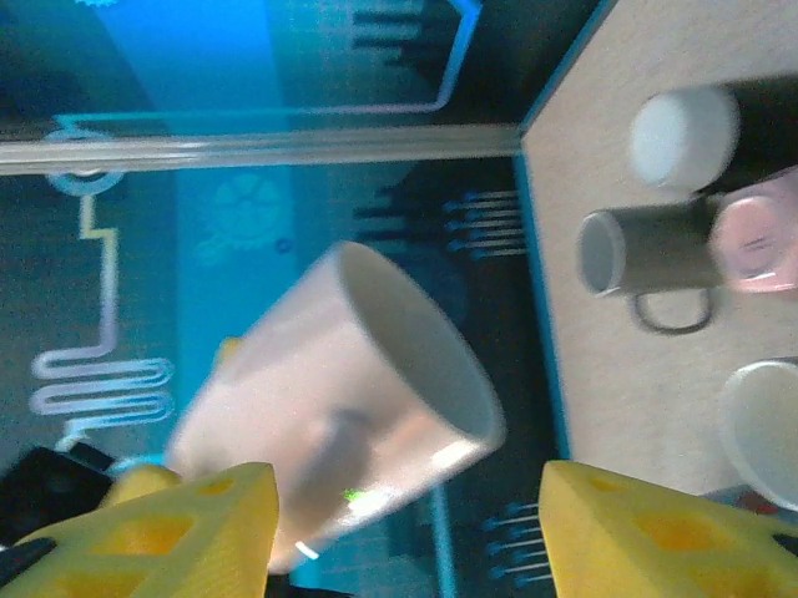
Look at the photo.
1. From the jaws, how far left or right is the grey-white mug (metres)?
0.190 m right
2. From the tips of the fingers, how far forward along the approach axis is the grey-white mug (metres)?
0.301 m
